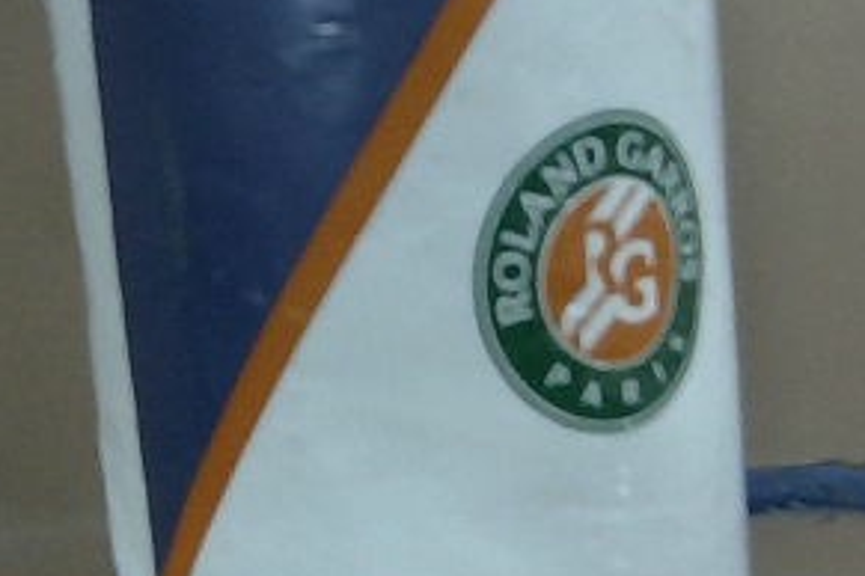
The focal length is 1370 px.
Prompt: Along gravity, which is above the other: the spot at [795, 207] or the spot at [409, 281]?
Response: The spot at [409, 281]

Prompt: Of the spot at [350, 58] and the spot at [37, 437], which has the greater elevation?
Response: The spot at [350, 58]

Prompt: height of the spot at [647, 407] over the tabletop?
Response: 7.5cm

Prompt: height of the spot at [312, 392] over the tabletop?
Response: 7.3cm

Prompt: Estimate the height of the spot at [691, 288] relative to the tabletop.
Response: 7.3cm

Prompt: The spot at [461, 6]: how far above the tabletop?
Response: 7.7cm

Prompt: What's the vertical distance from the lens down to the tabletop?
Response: 19.4cm

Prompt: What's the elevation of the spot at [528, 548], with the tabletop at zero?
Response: 7.5cm

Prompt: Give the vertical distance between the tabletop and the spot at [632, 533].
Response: 7.4cm

